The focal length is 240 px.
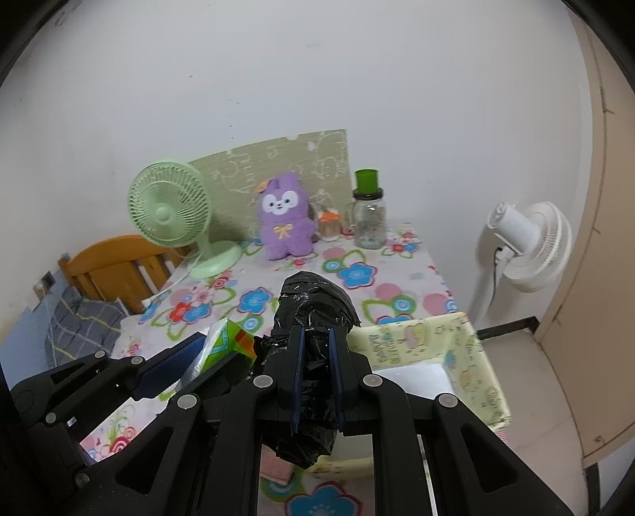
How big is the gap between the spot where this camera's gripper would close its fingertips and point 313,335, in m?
0.01

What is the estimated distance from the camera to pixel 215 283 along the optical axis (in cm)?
57.2

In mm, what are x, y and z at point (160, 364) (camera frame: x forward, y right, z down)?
(98, -78, 47)

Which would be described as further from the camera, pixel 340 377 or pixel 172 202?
pixel 172 202

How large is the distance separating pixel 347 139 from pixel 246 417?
645 mm

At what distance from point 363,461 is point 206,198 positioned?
0.53 meters

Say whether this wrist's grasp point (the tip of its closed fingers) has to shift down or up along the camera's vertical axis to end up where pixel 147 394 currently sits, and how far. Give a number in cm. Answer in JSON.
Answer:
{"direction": "down", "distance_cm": 2.4}

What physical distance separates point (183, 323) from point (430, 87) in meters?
0.84

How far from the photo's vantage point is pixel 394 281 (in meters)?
0.48

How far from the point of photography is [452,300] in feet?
1.33

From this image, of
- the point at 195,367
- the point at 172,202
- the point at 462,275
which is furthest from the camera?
the point at 462,275

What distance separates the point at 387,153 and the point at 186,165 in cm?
49.5

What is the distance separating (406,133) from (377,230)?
0.29m

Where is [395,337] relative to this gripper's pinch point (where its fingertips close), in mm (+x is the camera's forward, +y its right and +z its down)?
(142, 93, 40)

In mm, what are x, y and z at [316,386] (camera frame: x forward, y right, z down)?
(105, 0, 53)

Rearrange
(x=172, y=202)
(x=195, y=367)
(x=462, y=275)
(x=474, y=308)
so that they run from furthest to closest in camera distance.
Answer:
(x=474, y=308)
(x=462, y=275)
(x=172, y=202)
(x=195, y=367)

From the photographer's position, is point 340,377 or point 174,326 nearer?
point 340,377

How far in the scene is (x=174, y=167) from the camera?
1.355 feet

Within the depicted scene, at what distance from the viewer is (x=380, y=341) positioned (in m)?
0.27

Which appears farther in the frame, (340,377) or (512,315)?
(512,315)

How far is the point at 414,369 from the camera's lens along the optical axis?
0.984 feet

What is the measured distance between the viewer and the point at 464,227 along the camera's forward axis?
68.5 cm

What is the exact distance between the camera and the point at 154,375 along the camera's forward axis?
94mm

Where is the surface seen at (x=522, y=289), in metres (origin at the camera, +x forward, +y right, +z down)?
(0.528, 0.610, 0.052)

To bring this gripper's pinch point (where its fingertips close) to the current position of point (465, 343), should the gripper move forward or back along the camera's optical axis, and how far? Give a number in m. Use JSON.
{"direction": "forward", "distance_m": 0.110}

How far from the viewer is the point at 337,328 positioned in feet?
0.37

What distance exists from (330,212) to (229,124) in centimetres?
36.9
